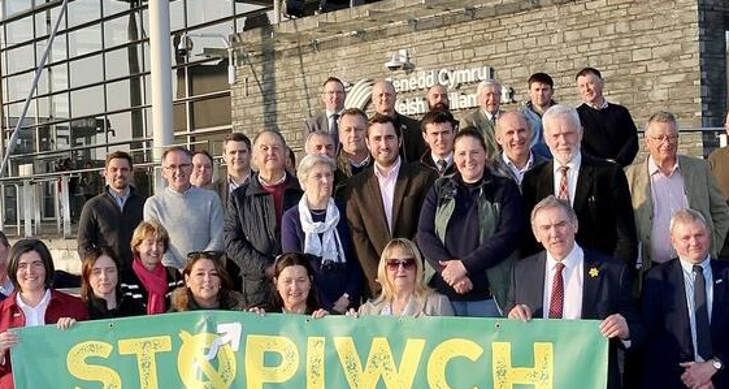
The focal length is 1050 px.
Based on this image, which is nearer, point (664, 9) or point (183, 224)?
point (183, 224)

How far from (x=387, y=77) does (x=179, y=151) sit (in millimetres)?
10171

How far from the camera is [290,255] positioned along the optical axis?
5139 millimetres

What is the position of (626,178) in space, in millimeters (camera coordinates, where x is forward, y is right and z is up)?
(5508, 1378, 82)

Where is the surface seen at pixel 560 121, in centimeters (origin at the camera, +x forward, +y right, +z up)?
(524, 98, 36)

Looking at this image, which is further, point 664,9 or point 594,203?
point 664,9

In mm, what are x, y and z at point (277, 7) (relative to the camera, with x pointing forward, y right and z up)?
(20882, -1745, 3750)

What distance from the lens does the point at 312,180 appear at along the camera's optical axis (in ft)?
17.8

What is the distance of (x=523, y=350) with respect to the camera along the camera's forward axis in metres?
4.62

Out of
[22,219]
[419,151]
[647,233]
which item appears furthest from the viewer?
[22,219]

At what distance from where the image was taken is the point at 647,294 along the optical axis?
4786 millimetres

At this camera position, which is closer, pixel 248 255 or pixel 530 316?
pixel 530 316

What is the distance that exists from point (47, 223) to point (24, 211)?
410mm

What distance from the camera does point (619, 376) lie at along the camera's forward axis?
15.5ft

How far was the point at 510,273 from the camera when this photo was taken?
17.0ft

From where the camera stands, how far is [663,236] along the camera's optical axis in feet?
18.0

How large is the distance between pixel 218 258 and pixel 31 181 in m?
11.0

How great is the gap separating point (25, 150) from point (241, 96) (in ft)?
41.7

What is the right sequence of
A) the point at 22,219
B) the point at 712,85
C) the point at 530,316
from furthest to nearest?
1. the point at 22,219
2. the point at 712,85
3. the point at 530,316

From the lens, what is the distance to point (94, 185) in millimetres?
16527

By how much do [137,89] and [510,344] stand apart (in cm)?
2174

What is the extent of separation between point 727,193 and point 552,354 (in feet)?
6.92

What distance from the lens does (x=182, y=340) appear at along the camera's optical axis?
5.14 m
